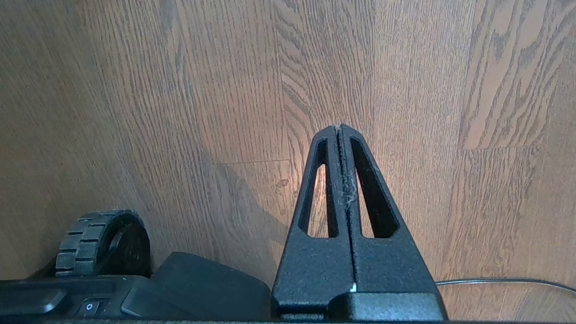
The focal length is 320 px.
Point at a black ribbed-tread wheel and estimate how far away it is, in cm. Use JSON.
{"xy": [104, 246], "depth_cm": 43.9}
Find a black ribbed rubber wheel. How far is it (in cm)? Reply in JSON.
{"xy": [85, 244], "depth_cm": 42.5}
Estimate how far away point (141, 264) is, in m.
0.521
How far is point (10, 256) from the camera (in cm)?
57.4
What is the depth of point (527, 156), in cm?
47.6
